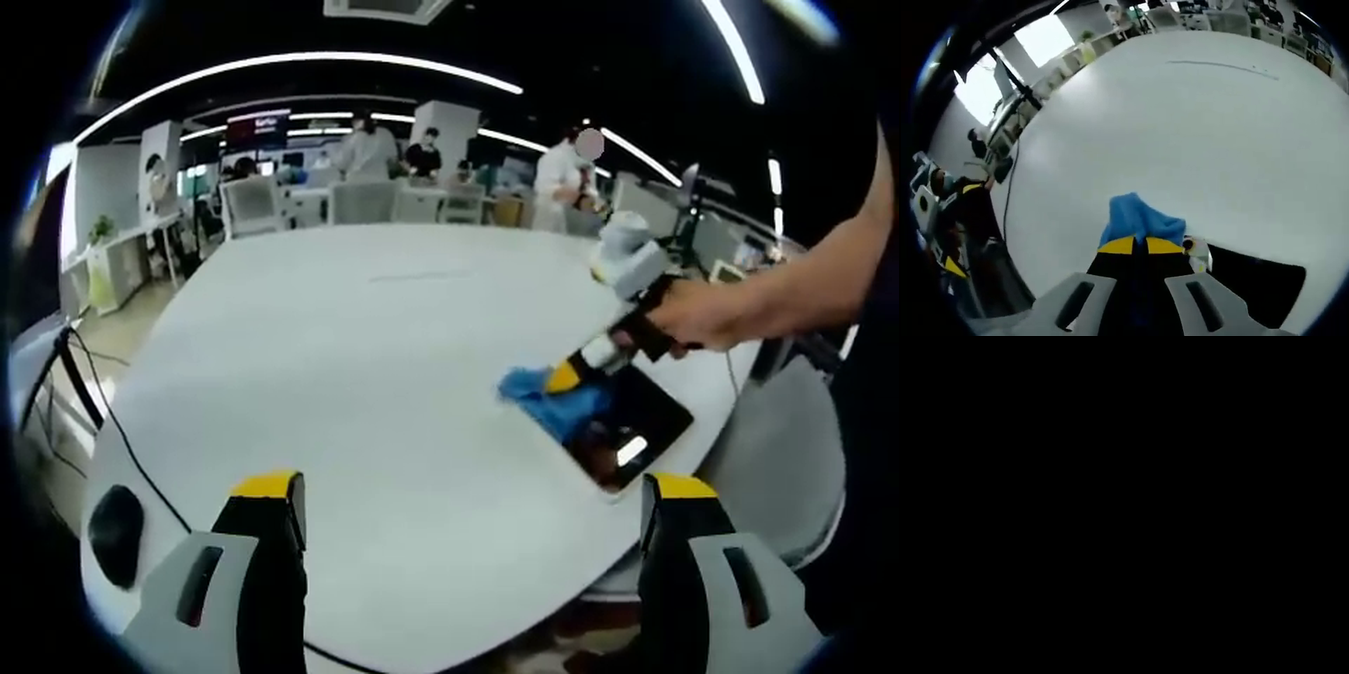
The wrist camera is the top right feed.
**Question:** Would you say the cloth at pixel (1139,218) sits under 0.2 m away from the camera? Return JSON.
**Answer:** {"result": true}

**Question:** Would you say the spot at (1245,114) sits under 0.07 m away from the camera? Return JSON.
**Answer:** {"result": false}

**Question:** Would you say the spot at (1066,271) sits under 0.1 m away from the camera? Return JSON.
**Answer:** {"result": false}

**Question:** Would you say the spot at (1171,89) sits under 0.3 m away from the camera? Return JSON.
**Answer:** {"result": true}

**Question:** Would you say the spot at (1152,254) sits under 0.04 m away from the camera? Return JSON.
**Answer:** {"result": false}

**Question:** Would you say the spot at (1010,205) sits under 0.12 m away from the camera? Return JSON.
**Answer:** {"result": false}

